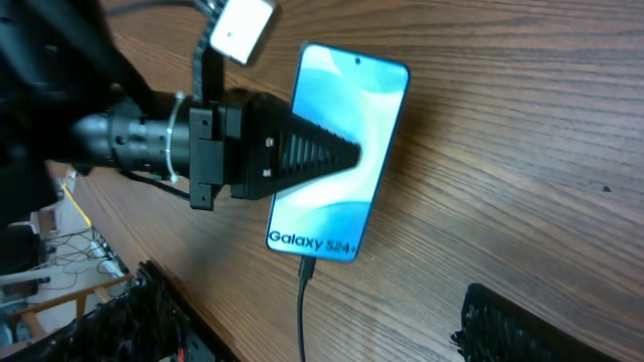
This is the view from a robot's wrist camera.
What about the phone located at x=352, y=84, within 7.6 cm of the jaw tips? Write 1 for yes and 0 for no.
0
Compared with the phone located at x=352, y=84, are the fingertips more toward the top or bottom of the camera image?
bottom
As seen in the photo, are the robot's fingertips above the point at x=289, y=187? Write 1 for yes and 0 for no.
0
